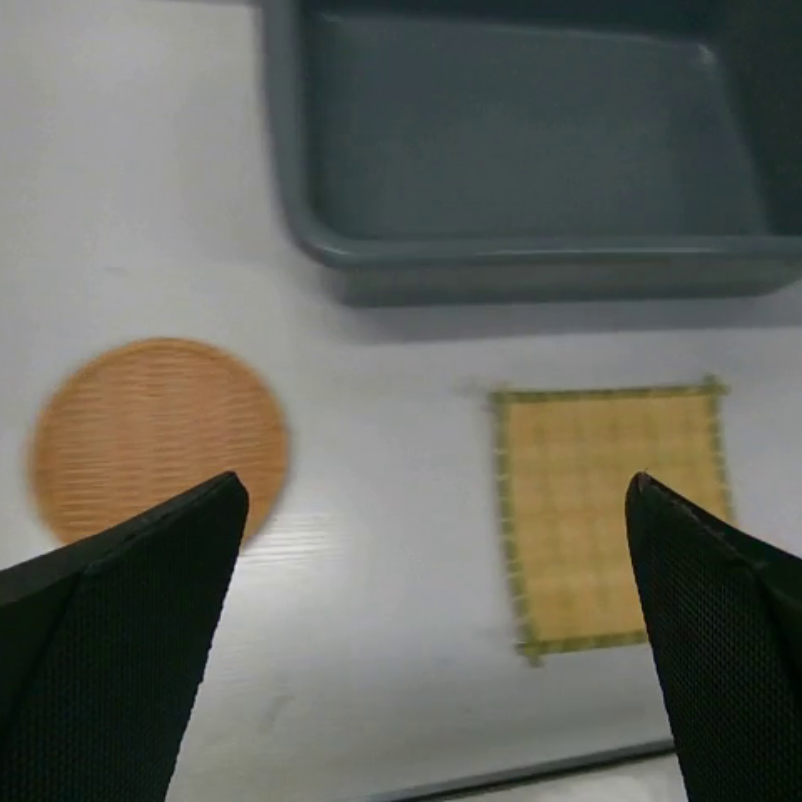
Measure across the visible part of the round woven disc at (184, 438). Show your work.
True size: about 17.7 cm
Edges: (33, 443), (287, 436)
Size in pixels = sqrt((287 - 33)^2 + (443 - 436)^2) = 254 px
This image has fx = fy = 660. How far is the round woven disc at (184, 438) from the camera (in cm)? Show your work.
Depth = focal length * true size / size in pixels = 660 * 17.7 / 254 = 46.0 cm
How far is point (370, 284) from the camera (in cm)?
52.6
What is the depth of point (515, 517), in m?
0.53
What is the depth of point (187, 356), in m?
0.50
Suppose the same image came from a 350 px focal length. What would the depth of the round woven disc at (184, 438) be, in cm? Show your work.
Depth = focal length * true size / size in pixels = 350 * 17.7 / 254 = 24.4 cm
